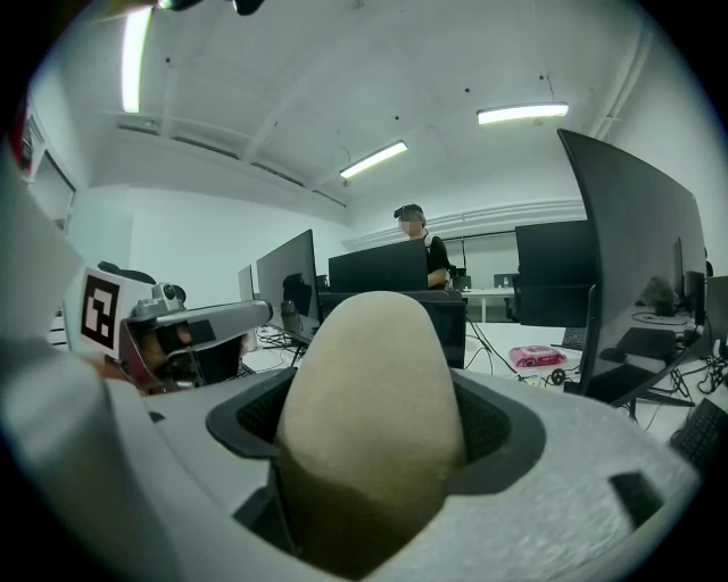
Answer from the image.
Estimate how far pixel (504,262) lies from pixel (385,219) in the physical scene. Roughly is fine.
Around 2.6 m
Between pixel (385,219) and pixel (249,260), which is nearer the lens?
Pixel (249,260)
which one is more distant pixel (454,211) or pixel (353,215)
Pixel (353,215)
distance from camera to pixel (504,262)? Roughly is fine.
Around 2.6 m
